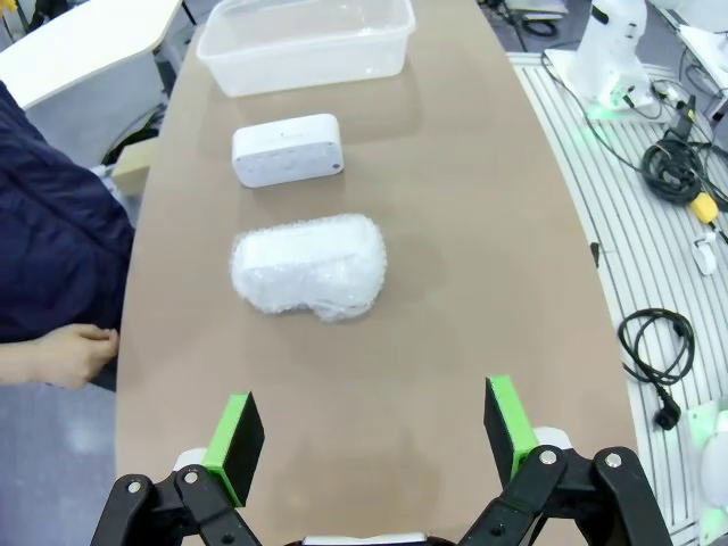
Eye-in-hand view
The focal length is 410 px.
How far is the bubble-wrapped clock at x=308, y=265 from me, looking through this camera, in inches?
15.3 inches
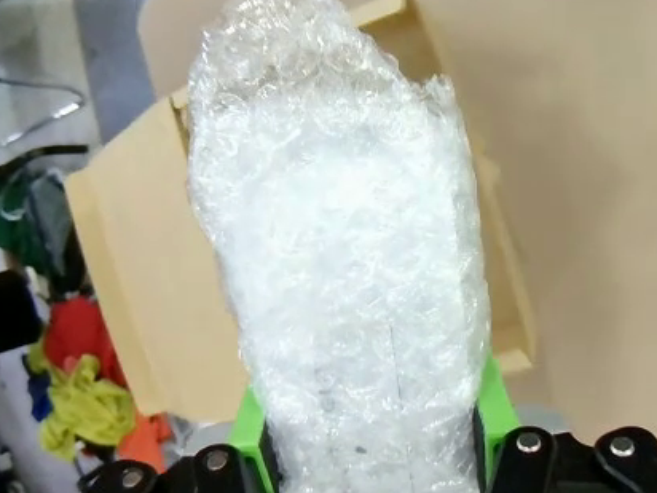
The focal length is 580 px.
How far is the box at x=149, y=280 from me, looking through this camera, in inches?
18.0 inches
